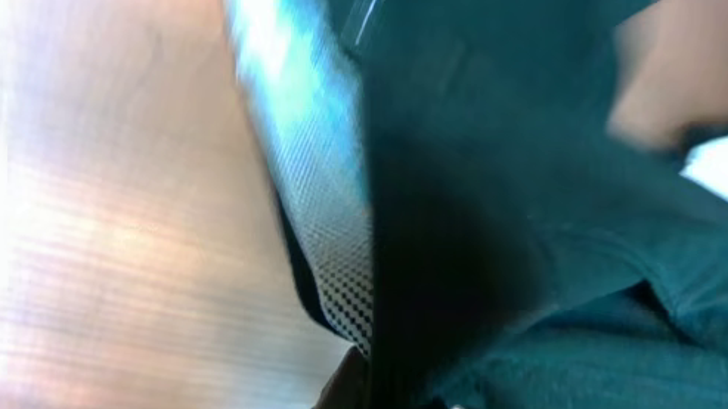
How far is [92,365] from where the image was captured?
0.959 ft

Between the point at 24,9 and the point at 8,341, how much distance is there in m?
0.17

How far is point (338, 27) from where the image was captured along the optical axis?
31.5cm

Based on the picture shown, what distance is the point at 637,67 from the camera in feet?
1.59

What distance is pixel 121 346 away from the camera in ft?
0.98

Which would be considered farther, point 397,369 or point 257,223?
point 257,223

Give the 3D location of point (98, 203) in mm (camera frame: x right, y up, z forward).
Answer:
(-148, 1, 273)

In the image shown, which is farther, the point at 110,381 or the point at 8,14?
the point at 110,381

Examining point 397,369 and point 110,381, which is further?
point 110,381

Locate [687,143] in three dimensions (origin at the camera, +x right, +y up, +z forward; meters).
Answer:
(0.400, 0.075, 0.569)

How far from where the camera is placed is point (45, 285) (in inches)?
10.64

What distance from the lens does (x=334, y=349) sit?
0.38 meters

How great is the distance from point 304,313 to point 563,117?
0.29 metres

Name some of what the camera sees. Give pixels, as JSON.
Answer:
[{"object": "dark fabric", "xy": [533, 228]}]

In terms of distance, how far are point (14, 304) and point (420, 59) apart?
0.29 meters

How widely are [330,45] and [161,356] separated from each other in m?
0.23

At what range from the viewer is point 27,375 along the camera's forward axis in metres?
0.28

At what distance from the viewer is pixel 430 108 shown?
36.1 cm
